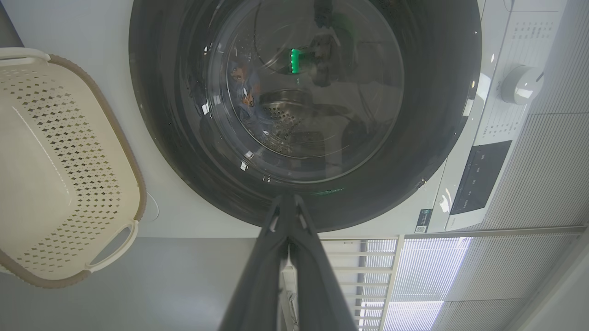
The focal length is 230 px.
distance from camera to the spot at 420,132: 12.5 in
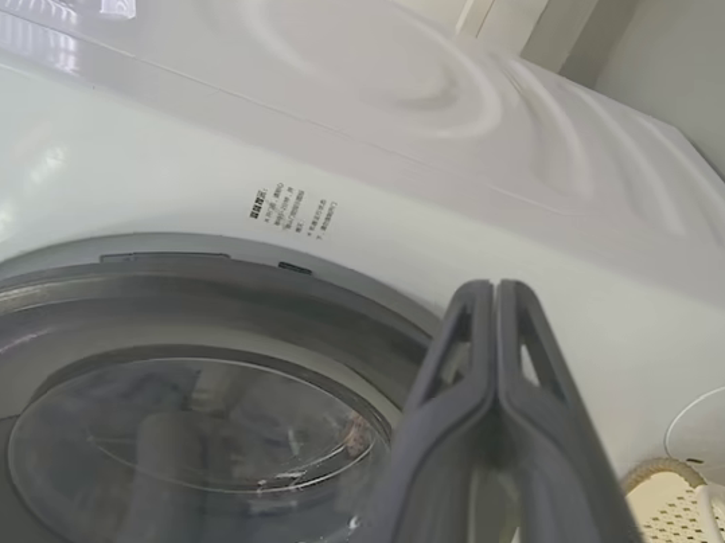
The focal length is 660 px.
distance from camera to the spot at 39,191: 15.7 in
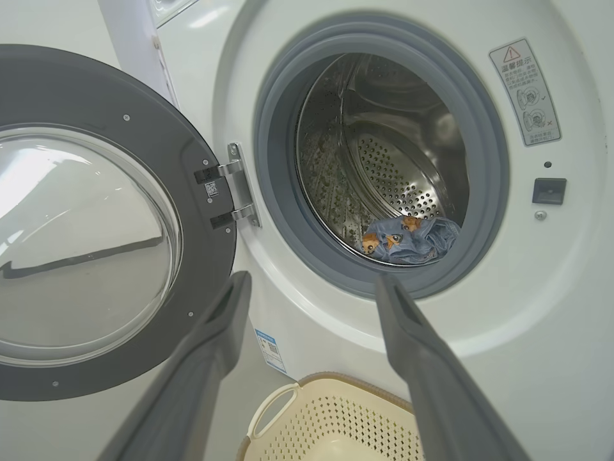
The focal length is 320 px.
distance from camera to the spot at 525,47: 8.8 in
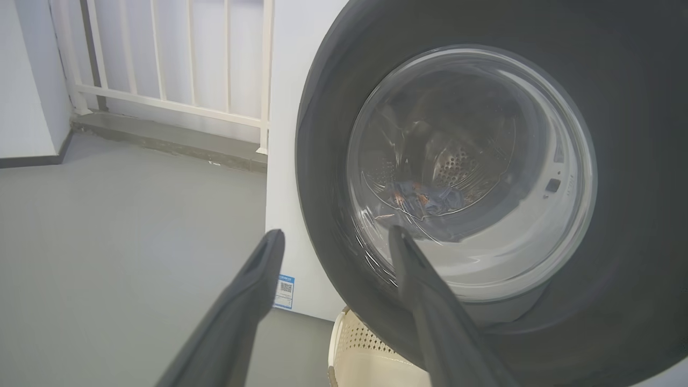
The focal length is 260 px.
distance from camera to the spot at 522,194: 17.3 in
